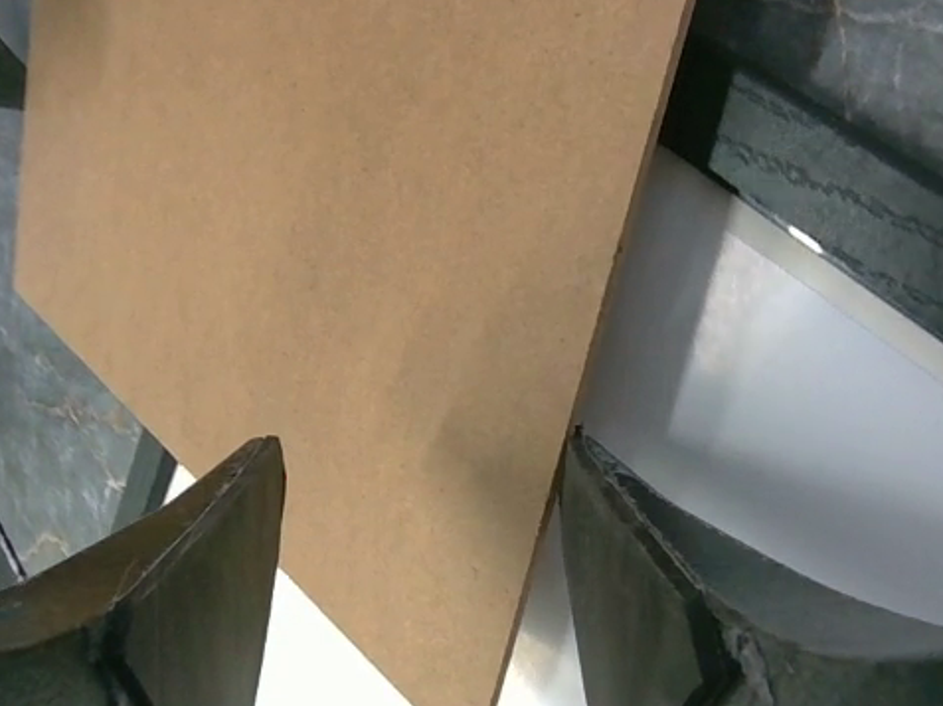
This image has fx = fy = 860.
Question: Question for the scene: gripper goes 40 millimetres ahead in its facing direction — is the brown backing board at pixel 352,66 still beyond it? Return a boolean.
Answer: true

Question: does the tool need to go right to center on the brown backing board at pixel 352,66
Return a boolean.
Answer: false

